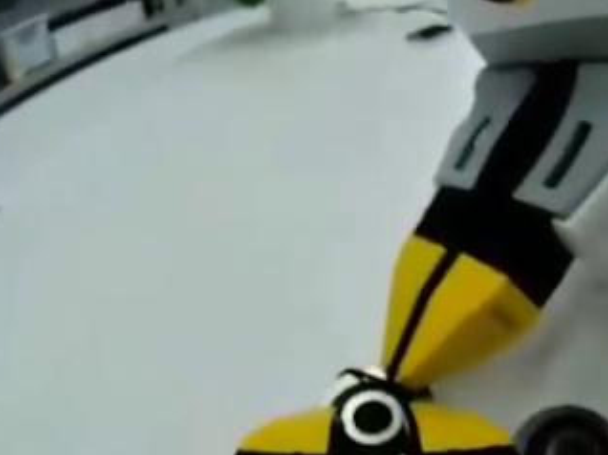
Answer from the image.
### how far away is the spot at x=456, y=62 from the camera in this shot
Approximately 45.3 cm.

### How far is the spot at x=266, y=108 from where the picture was taken?
Its depth is about 39.6 cm.

### Work out how far the spot at x=209, y=268 is from the camera's viewpoint.
Depth: 21.8 cm.

### Tell me the distance from the viewpoint to the spot at x=295, y=310.
That's 18.5 cm.

### Let me know the depth of the spot at x=419, y=119.
The depth is 32.5 cm.

